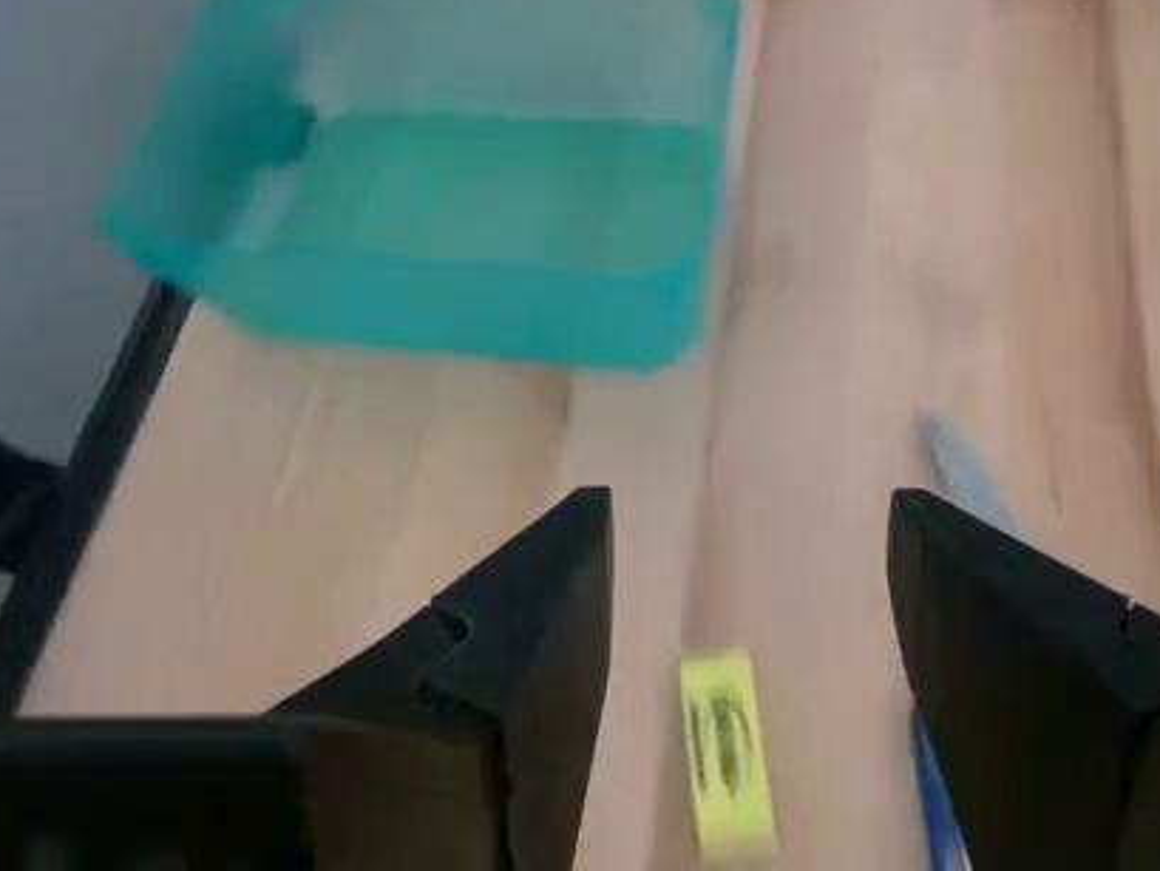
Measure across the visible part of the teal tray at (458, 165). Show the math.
Real span ~ 18.6 cm
Opposite edges: (146, 125), (723, 172)
Apparent span = sqrt((723 - 146)**2 + (172 - 125)**2) = 579 px
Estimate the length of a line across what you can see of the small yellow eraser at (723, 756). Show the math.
Real span ~ 2.1 cm
Opposite edges: (687, 762), (763, 751)
Apparent span = sqrt((763 - 687)**2 + (762 - 751)**2) = 77 px
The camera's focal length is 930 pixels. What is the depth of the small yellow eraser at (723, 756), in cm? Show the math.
Depth = focal length * real span / apparent span = 930 * 2.1 / 77 = 25.4 cm
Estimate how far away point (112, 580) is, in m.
0.290
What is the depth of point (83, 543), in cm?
29.7
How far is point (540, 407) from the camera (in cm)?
30.6
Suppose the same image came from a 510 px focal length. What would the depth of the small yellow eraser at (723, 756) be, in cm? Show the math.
Depth = focal length * real span / apparent span = 510 * 2.1 / 77 = 13.9 cm
